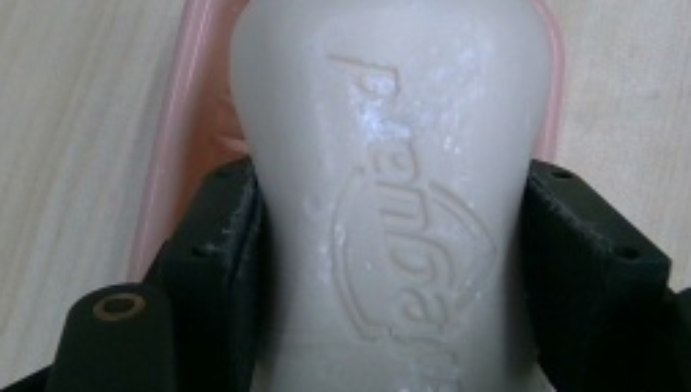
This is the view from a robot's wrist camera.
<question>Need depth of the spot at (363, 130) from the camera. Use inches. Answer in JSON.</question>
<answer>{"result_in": 3.0}</answer>
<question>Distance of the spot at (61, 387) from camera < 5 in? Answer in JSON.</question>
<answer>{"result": true}</answer>
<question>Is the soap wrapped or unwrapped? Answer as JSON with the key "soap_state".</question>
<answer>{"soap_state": "unwrapped"}</answer>
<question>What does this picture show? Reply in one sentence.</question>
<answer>A black two-fingered gripper has its fingers on either side of a white bar of soap with embossed lettering, above a pink dish on a pale wood-look surface.</answer>
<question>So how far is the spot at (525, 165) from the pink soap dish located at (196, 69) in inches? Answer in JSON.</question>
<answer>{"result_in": 3.1}</answer>
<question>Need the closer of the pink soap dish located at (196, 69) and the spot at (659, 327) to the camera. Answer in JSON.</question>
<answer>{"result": "spot at (659, 327)"}</answer>
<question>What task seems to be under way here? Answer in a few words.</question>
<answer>Picking up or placing a bar of soap</answer>
